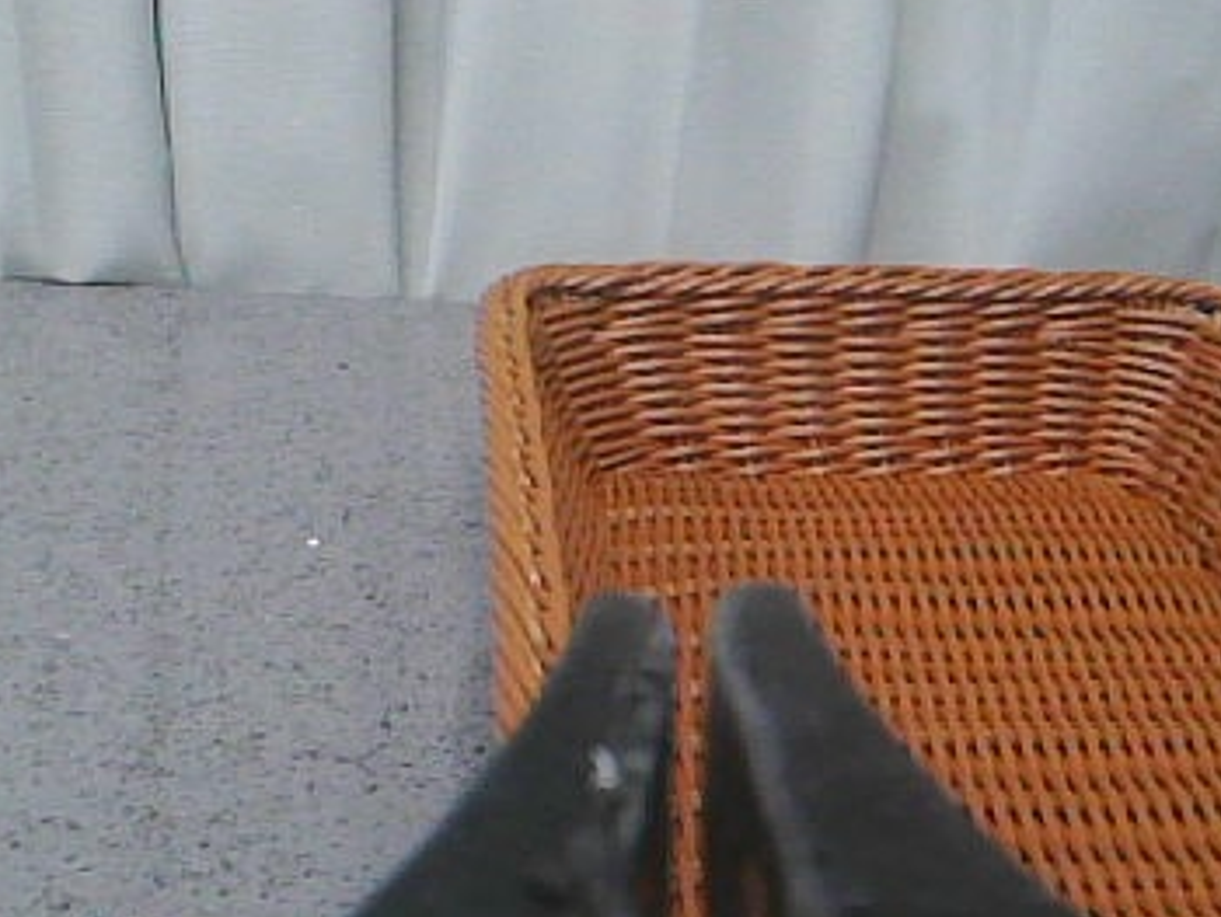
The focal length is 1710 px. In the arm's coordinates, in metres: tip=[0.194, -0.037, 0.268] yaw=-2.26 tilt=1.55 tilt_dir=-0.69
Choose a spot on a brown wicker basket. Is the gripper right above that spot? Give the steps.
Brown wicker basket: pixel (1034, 692)
Spot straight below the gripper: below the image
Error right in the image: about 0.106 m
Error up in the image: about 0.252 m
Image right, in the arm's axes = (cos(yaw), sin(yaw)) = (cos(-2.26), sin(-2.26)) = (-0.636, -0.772)
Image up, in the arm's axes = (-sin(yaw), cos(yaw)) = (0.772, -0.636)
Move = error right * image right + error up * image up = 0.106 * (-0.636, -0.772) + 0.252 * (0.772, -0.636) = (0.127, -0.242) m
New position = tip + move = (0.194, -0.037) + (0.127, -0.242) = (0.321, -0.279) m
Distance to move = sqrt(0.127^2 + (-0.242)^2) = 0.273 m
Lined up (within 0.02 m)? 0.273 >= 0.02, so no
